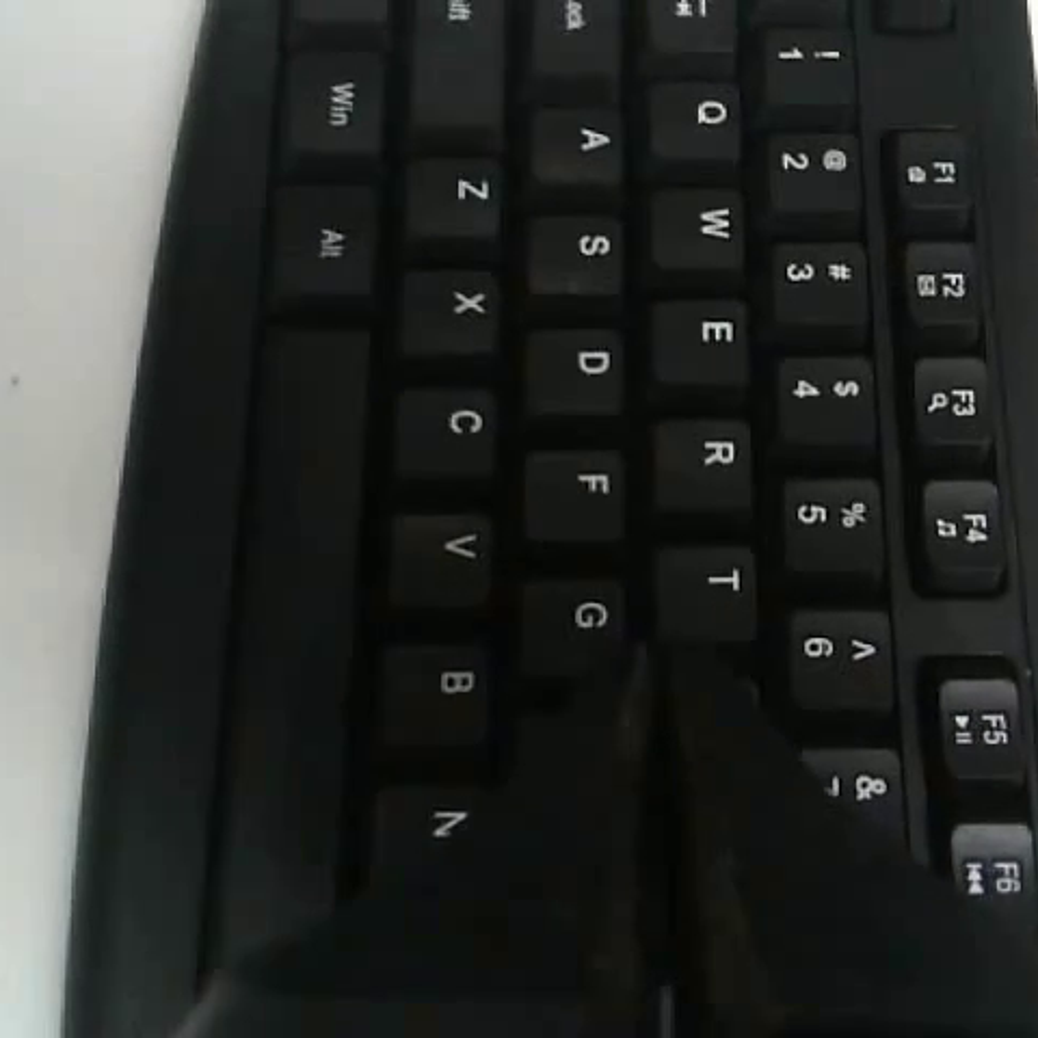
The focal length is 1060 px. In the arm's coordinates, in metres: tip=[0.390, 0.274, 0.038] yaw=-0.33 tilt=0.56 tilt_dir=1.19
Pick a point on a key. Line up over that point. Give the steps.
Key: pixel (457, 33)
Going straight down, the gripper lands at: (645, 760)
Gap right in the image: about -0.032 m
Gap up in the image: about 0.113 m
Image right, in the arm's axes = (cos(yaw), sin(yaw)) = (cos(-0.33), sin(-0.33)) = (0.946, -0.324)
Image up, in the arm's axes = (-sin(yaw), cos(yaw)) = (0.324, 0.946)
Move = gap right * image right + gap up * image up = -0.032 * (0.946, -0.324) + 0.113 * (0.324, 0.946) = (0.006, 0.117) m
Target = tip + move = (0.390, 0.274) + (0.006, 0.117) = (0.396, 0.391) m
Length of the move = sqrt(0.006^2 + 0.117^2) = 0.117 m
Lined up to begin with (within 0.02 m)? 0.117 >= 0.02, so no
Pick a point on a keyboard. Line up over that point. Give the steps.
Keyboard: pixel (587, 325)
Going straight down, the gripper lands at: (645, 760)
Gap right in the image: about -0.010 m
Gap up in the image: about 0.063 m
Image right, in the arm's axes = (cos(yaw), sin(yaw)) = (cos(-0.33), sin(-0.33)) = (0.946, -0.324)
Image up, in the arm's axes = (-sin(yaw), cos(yaw)) = (0.324, 0.946)
Move = gap right * image right + gap up * image up = -0.010 * (0.946, -0.324) + 0.063 * (0.324, 0.946) = (0.011, 0.063) m
Target = tip + move = (0.390, 0.274) + (0.011, 0.063) = (0.401, 0.337) m
Length of the move = sqrt(0.011^2 + 0.063^2) = 0.064 m
Lined up to begin with (within 0.02 m)? 0.064 >= 0.02, so no
